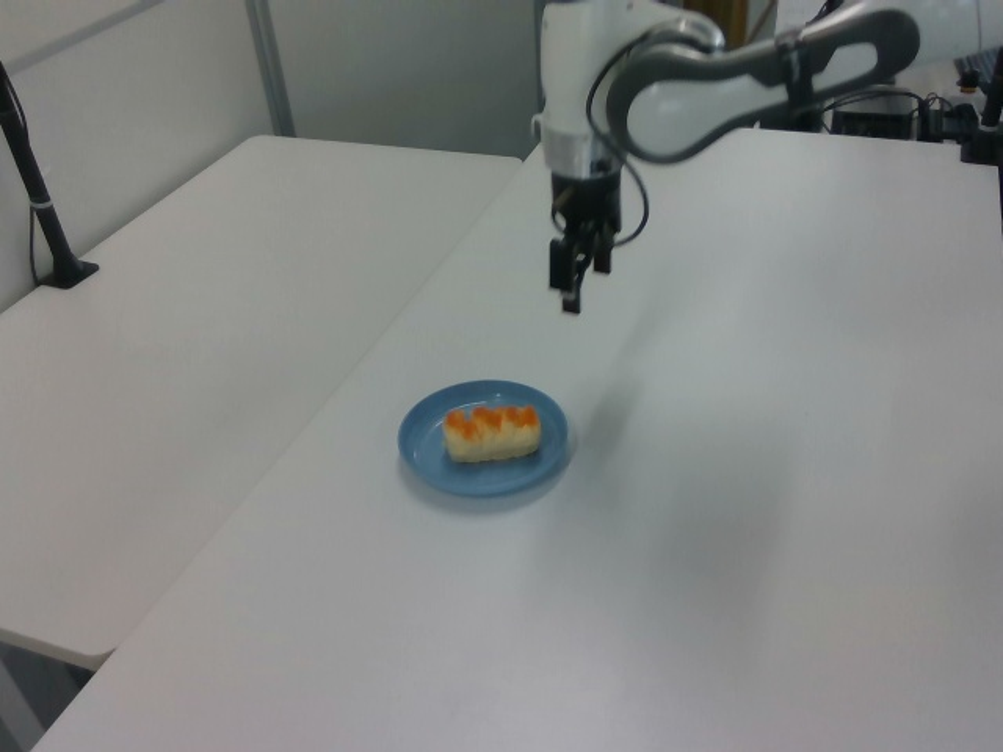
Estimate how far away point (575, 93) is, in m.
0.919
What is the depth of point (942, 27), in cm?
78.9
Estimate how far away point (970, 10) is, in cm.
78.1
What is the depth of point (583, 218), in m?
1.011
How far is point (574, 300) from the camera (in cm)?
106.6
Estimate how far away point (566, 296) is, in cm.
106.2
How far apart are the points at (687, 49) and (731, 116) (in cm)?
7.3
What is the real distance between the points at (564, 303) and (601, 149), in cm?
18.4
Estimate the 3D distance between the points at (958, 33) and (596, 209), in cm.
36.7
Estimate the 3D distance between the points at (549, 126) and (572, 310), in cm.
21.1
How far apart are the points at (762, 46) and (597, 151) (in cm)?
20.2
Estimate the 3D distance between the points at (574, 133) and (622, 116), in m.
0.111
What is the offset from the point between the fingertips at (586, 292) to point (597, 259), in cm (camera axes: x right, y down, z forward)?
1.5, -4.1, 1.9
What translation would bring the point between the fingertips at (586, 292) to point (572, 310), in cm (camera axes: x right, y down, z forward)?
-2.0, 2.5, -4.5
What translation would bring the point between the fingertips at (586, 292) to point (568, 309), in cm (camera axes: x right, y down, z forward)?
-2.5, 2.3, -4.4
